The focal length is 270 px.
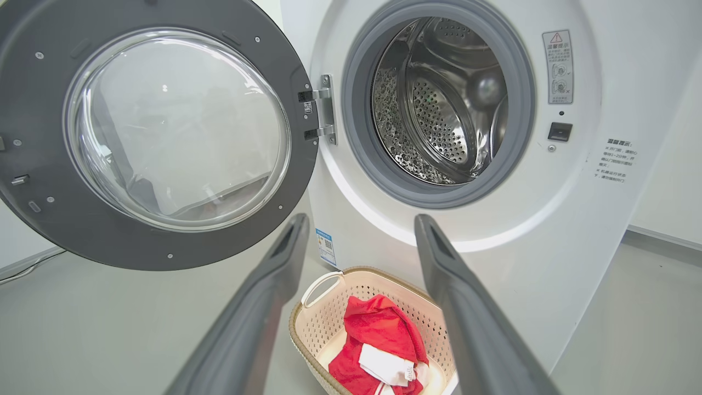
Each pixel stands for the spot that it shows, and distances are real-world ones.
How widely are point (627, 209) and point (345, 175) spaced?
43.2cm

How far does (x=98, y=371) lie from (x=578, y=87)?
3.046ft

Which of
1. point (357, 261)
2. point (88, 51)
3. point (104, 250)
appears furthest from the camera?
point (357, 261)

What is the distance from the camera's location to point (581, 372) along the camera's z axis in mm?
486

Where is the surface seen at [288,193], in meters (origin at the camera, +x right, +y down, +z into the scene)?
(-0.117, -0.045, 0.506)

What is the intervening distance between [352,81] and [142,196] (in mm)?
364

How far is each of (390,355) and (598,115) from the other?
0.42 m

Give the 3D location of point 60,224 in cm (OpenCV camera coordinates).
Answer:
(-36.2, 0.9, 31.7)

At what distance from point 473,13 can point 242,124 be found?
0.34 m

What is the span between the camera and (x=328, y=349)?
0.55m

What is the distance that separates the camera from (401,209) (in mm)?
503

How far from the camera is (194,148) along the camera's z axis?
376 millimetres

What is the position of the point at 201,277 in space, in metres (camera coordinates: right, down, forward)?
(-0.432, 0.174, 0.770)

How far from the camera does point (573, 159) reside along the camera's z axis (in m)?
0.30

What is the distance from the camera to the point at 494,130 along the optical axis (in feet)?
2.16

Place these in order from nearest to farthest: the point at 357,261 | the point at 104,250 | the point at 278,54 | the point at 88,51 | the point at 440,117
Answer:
the point at 88,51
the point at 104,250
the point at 278,54
the point at 357,261
the point at 440,117

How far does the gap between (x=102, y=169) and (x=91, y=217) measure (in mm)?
68

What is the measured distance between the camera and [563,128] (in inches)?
11.74

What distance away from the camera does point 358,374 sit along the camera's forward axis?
0.43 m

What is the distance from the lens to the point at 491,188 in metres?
0.38

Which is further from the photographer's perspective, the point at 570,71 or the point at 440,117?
the point at 440,117

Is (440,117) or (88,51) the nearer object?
(88,51)

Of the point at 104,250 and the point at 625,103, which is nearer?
the point at 625,103
